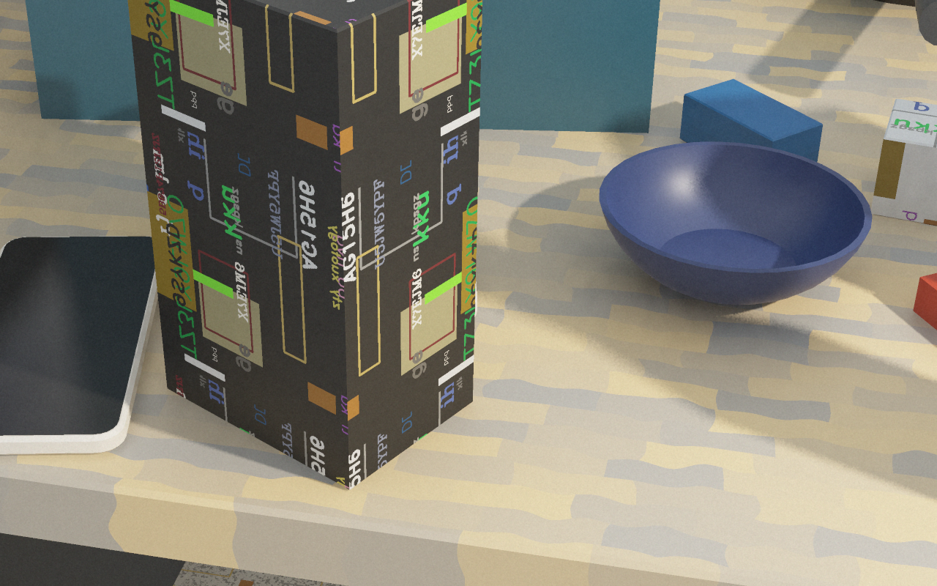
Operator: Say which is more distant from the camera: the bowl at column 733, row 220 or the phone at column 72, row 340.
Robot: the bowl
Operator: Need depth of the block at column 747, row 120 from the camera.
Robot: about 74 cm
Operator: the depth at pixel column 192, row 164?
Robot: about 52 cm
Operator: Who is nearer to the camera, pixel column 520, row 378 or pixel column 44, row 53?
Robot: pixel column 520, row 378
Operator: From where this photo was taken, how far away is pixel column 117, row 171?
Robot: about 74 cm
